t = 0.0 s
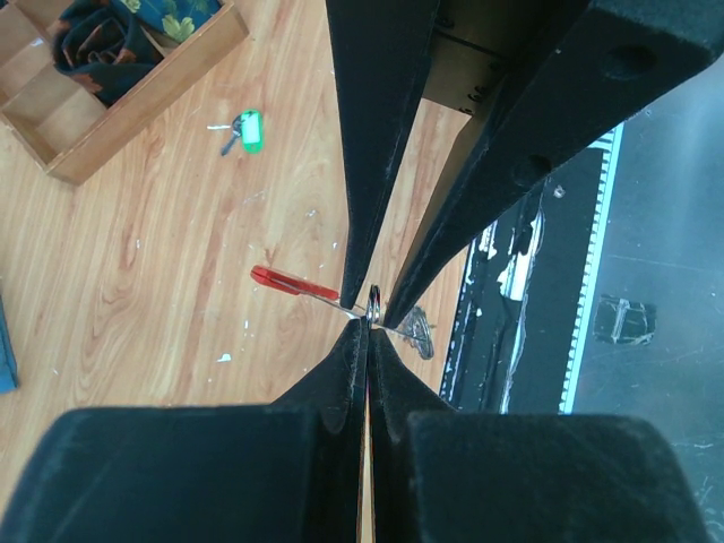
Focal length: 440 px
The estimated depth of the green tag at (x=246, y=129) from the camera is 48.1cm.
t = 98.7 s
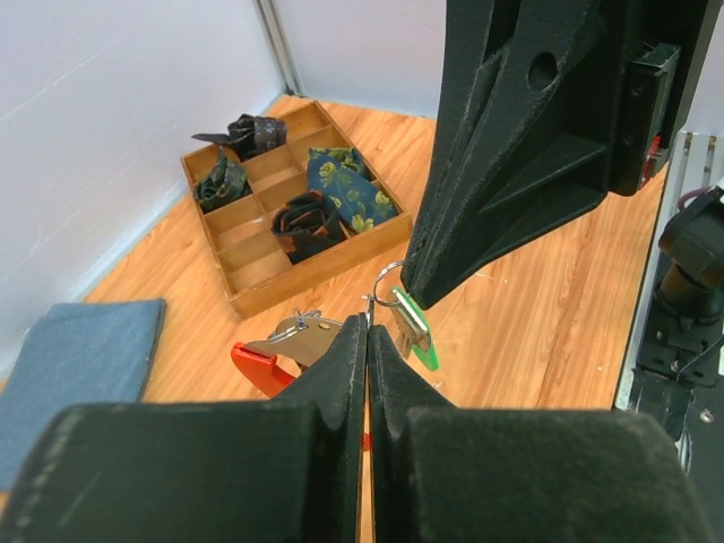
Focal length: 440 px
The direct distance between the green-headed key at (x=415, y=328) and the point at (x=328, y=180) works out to 49.8cm.
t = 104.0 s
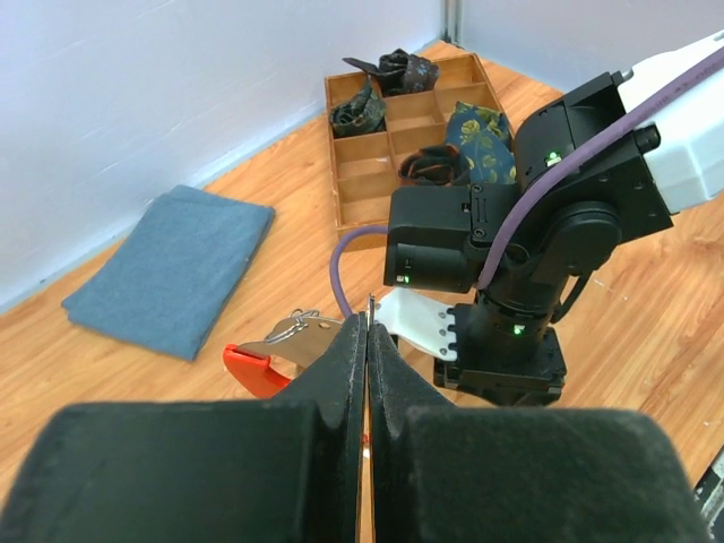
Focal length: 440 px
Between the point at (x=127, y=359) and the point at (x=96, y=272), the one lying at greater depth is the point at (x=96, y=272).
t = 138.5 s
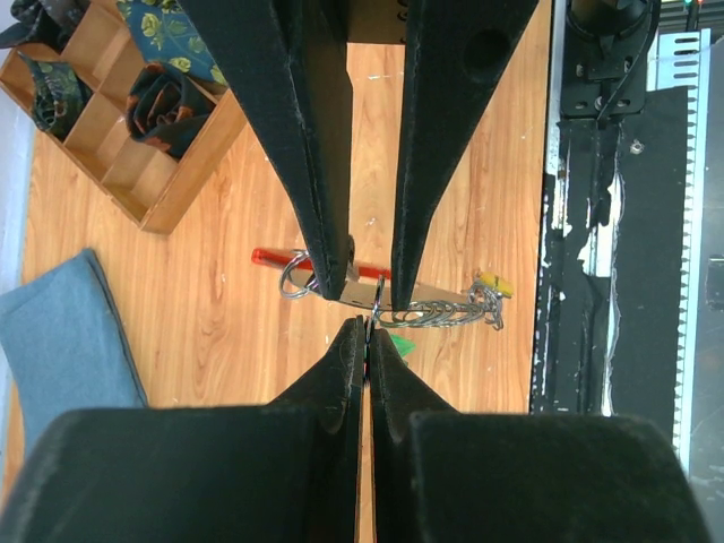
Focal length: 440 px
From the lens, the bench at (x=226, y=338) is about 52.5cm away.
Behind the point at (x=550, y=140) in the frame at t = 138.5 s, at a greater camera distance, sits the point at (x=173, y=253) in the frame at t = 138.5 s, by 13.1cm.
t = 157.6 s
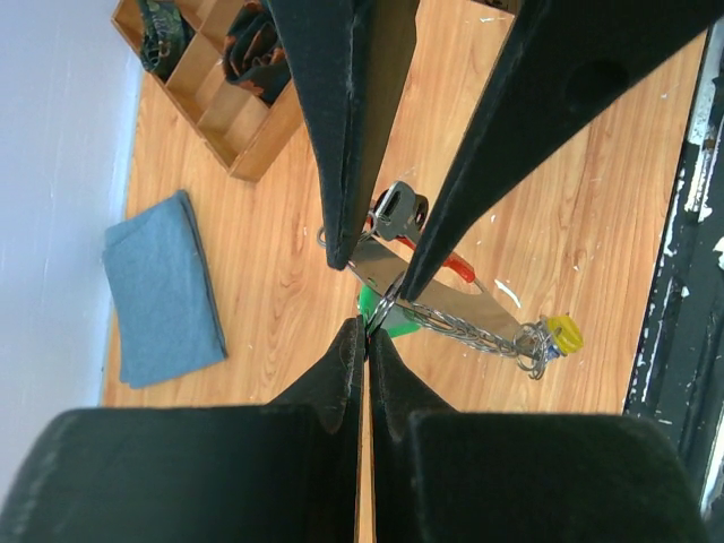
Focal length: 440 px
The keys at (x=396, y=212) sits 16.3cm from the camera.
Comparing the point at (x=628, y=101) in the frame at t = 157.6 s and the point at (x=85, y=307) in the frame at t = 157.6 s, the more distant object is the point at (x=85, y=307) in the frame at t = 157.6 s.
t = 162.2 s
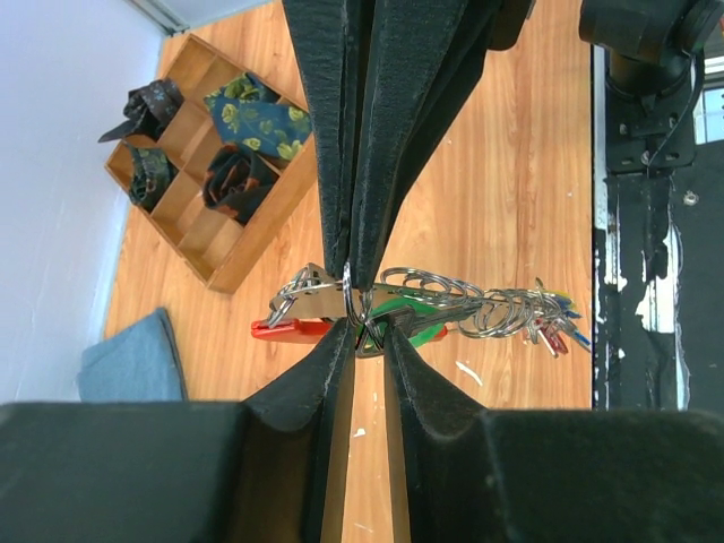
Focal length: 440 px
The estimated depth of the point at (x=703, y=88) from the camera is 40.0cm.
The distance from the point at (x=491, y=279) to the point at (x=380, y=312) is 32.9cm.
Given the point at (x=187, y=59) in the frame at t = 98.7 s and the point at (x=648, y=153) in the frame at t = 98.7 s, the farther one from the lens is the point at (x=187, y=59) in the frame at t = 98.7 s.
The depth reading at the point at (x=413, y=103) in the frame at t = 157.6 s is 45.6cm.
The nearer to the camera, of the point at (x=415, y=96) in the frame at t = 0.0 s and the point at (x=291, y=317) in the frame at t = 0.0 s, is the point at (x=415, y=96) in the frame at t = 0.0 s.
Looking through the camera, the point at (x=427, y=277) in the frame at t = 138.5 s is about 45.4cm away.
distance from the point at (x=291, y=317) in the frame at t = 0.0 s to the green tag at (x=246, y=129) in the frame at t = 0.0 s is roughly 21.1cm
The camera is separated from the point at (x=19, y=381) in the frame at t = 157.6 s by 62.7cm.
